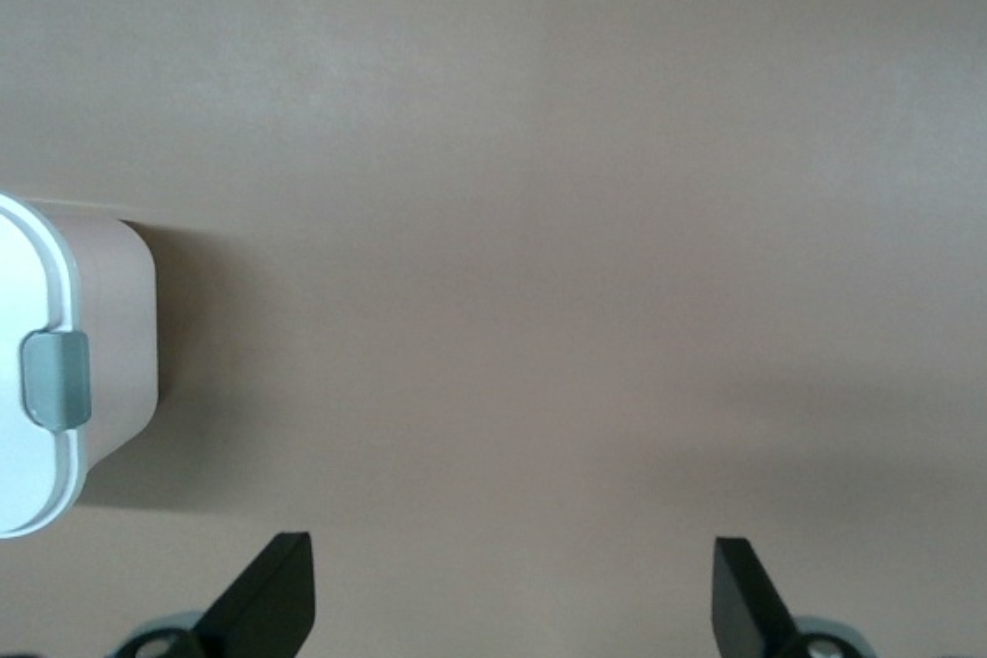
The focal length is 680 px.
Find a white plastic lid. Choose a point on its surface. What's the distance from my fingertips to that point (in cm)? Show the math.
Where the fingertips would meet: at (520, 555), depth ≈ 16.4 cm
White plastic lid: at (43, 347), depth ≈ 43.1 cm
Ahead = object depth - fingertip depth = 43.1 - 16.4 = 26.7 cm
Right of the fingertips ≈ -32.3 cm
Down from the fingertips ≈ -3.4 cm
Straight-line distance = √(ahead² + right² + down²) = √(26.7² + (-32.3)² + (-3.4)²) = 42.0 cm
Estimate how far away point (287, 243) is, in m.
0.575
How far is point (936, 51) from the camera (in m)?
0.547
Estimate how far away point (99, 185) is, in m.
0.567
